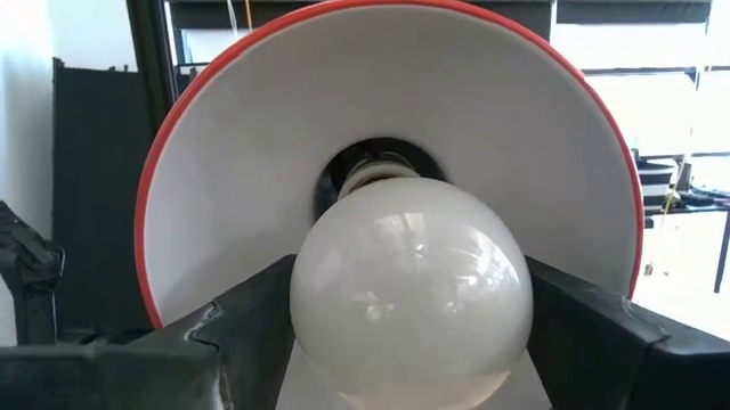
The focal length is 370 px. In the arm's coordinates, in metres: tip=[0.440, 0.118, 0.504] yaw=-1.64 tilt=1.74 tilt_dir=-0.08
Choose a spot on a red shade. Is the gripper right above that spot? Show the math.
Red shade: pixel (388, 148)
Spot straight below the gripper: (407, 268)
Error right in the image ≈ -0.004 m
Error up in the image ≈ 0.023 m
Image right, in the arm's axes = (cos(yaw), sin(yaw)) = (cos(-1.64), sin(-1.64)) = (-0.069, -0.998)
Image up, in the arm's axes = (-sin(yaw), cos(yaw)) = (0.998, -0.069)
Move = error right · image right + error up · image up = -0.004 · (-0.069, -0.998) + 0.023 · (0.998, -0.069) = (0.023, 0.002) m
Target = tip + move = (0.440, 0.118) + (0.023, 0.002) = (0.463, 0.120) m
Distance to move = √(0.023² + 0.002²) = 0.023 m
Lined up (within 0.02 m)? 0.023 ≥ 0.02, so no
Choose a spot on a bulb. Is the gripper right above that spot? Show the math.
Bulb: pixel (411, 298)
Spot straight below the gripper: (407, 268)
Error right in the image ≈ -0.003 m
Error up in the image ≈ -0.035 m
Image right, in the arm's axes = (cos(yaw), sin(yaw)) = (cos(-1.64), sin(-1.64)) = (-0.069, -0.998)
Image up, in the arm's axes = (-sin(yaw), cos(yaw)) = (0.998, -0.069)
Move = error right · image right + error up · image up = -0.003 · (-0.069, -0.998) + (-0.035) · (0.998, -0.069) = (-0.035, 0.005) m
Target = tip + move = (0.440, 0.118) + (-0.035, 0.005) = (0.405, 0.123) m
Distance to move = √((-0.035)² + 0.005²) = 0.035 m
Lined up (within 0.02 m)? 0.035 ≥ 0.02, so no
